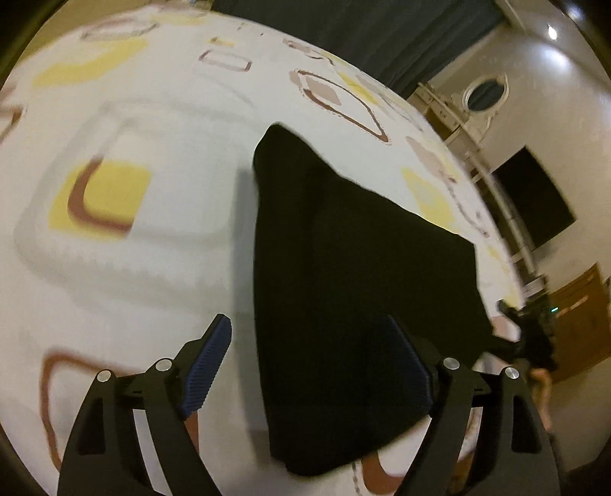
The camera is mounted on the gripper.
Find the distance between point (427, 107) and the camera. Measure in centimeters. It's about 211.8cm away.
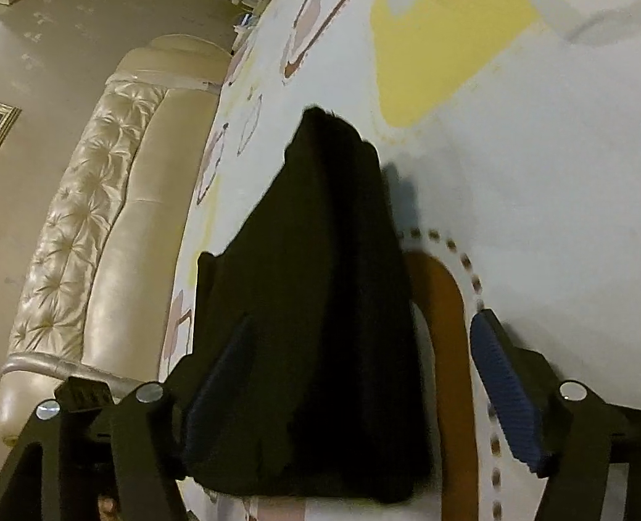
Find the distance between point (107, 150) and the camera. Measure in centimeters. It's about 131.7cm away.
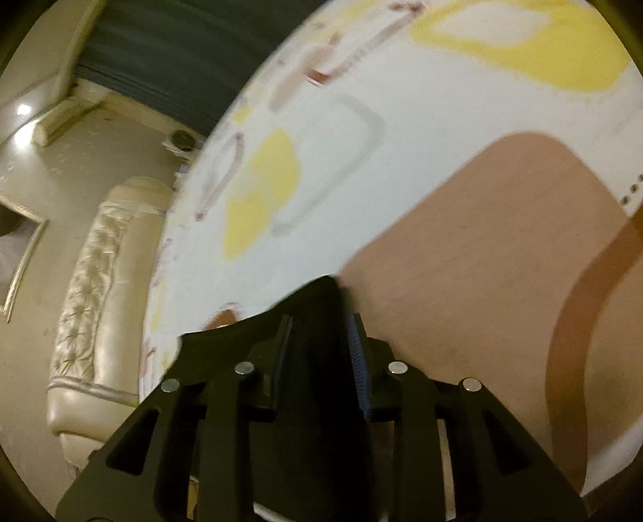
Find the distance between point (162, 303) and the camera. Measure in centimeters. It's about 74.4cm away.
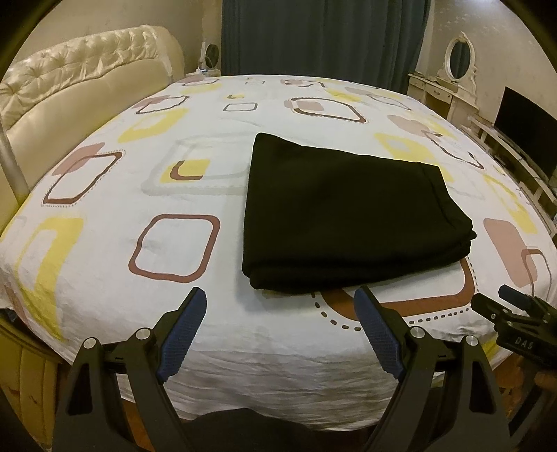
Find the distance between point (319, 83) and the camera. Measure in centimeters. It's about 104.0cm away.
